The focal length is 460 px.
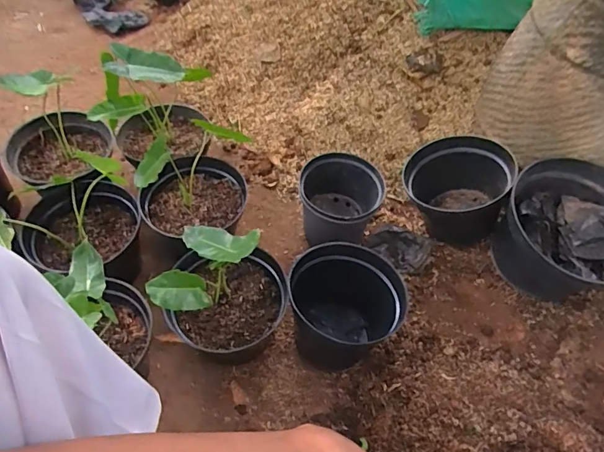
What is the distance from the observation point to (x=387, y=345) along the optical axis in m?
0.76

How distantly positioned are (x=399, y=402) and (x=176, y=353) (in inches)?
13.93

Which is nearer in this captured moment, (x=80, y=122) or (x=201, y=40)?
(x=80, y=122)

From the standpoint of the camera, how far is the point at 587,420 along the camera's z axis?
70.9cm

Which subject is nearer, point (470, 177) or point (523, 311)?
point (523, 311)

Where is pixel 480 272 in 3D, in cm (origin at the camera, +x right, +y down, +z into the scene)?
(33.5, 8.8, 86.1)

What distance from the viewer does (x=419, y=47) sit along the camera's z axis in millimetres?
973

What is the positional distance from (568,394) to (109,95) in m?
0.90

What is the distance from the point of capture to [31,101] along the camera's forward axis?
1065mm

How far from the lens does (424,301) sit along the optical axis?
830mm

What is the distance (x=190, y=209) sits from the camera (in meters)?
0.79

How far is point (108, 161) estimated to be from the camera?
2.267 feet

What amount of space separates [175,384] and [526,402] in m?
0.52

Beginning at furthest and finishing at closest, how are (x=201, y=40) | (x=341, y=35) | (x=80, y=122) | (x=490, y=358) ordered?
1. (x=201, y=40)
2. (x=341, y=35)
3. (x=80, y=122)
4. (x=490, y=358)

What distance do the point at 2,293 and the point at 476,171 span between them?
812mm

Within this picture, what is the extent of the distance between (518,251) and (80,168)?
822 mm

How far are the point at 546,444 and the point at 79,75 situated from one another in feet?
4.08

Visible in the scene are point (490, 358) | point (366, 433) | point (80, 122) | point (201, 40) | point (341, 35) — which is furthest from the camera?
point (201, 40)

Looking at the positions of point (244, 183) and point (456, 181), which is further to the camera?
point (456, 181)

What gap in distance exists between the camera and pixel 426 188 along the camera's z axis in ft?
3.08

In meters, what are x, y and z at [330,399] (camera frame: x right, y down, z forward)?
(0.045, 0.270, 0.713)

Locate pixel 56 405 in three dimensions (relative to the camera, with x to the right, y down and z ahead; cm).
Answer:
(-19.0, 13.9, 35.5)

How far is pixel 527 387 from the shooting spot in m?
0.70
